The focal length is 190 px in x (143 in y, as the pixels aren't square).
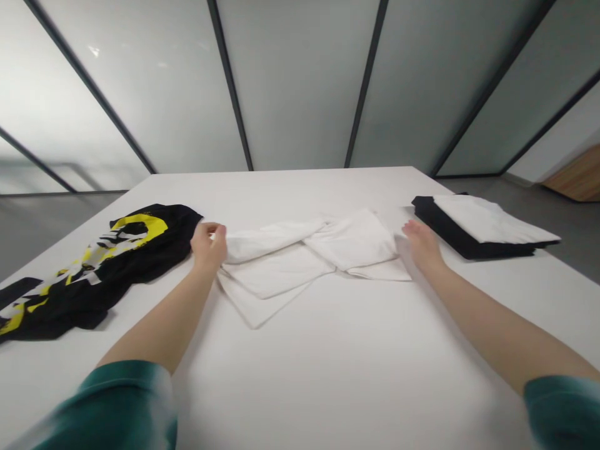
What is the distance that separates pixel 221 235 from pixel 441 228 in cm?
54.7

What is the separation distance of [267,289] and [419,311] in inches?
10.98

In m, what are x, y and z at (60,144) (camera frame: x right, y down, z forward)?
(-2.236, -0.997, 1.726)

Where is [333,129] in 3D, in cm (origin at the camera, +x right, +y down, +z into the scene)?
(29.2, -111.9, 173.7)

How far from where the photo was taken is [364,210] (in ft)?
1.860

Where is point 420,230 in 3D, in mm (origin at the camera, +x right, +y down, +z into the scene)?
(263, 15, 437)

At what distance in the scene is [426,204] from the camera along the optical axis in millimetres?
575

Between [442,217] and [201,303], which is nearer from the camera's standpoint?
[201,303]

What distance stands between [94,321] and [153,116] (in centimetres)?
190.8

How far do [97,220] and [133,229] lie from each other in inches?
6.96

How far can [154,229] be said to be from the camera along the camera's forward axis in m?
0.538

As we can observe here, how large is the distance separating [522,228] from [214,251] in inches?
26.33

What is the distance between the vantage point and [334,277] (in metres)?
0.400

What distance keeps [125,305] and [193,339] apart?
0.179 m

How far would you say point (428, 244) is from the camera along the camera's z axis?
0.402m

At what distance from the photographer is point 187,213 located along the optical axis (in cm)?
59.8

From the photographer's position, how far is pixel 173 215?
1.926 feet

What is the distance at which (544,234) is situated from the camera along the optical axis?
0.447m

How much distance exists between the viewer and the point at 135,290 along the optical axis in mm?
384
